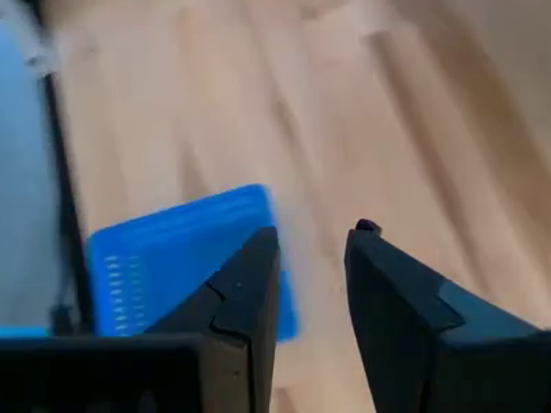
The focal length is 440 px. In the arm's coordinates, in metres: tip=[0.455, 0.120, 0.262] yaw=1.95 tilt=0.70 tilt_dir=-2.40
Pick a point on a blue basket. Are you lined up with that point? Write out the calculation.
Blue basket: pixel (156, 255)
Going straight down, the gripper lands at: (381, 282)
Error right in the image ≈ -0.190 m
Error up in the image ≈ 0.022 m
Image right, in the arm's axes = (cos(yaw), sin(yaw)) = (cos(1.95), sin(1.95)) = (-0.370, 0.929)
Image up, in the arm's axes = (-sin(yaw), cos(yaw)) = (-0.929, -0.370)
Move = error right × image right + error up × image up = -0.190 × (-0.370, 0.929) + 0.022 × (-0.929, -0.370) = (0.050, -0.185) m
Target = tip + move = (0.455, 0.120) + (0.050, -0.185) = (0.505, -0.065) m
Length of the move = √(0.050² + (-0.185)²) = 0.192 m
Lined up (within 0.02 m)? 0.192 ≥ 0.02, so no
